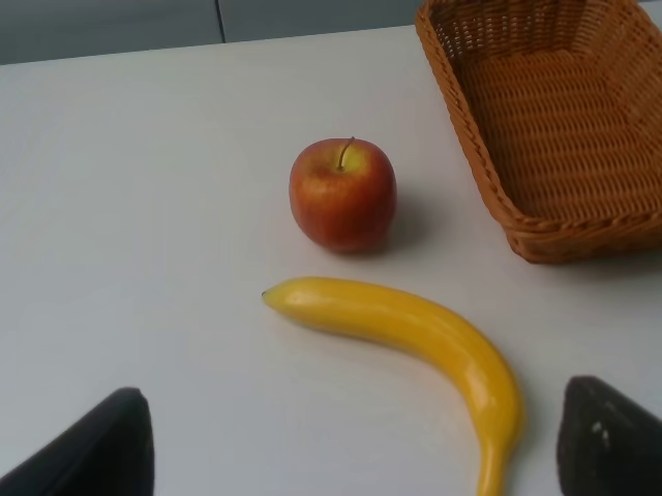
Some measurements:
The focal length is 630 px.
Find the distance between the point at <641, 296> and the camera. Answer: 45.4 centimeters
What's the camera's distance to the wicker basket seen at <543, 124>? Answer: 54.9 centimeters
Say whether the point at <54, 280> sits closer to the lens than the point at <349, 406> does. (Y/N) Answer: N
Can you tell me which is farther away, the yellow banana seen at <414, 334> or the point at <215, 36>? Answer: The point at <215, 36>
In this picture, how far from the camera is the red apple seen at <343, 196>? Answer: 43.0 centimeters
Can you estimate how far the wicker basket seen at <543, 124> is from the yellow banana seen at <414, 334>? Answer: 25.2 centimeters
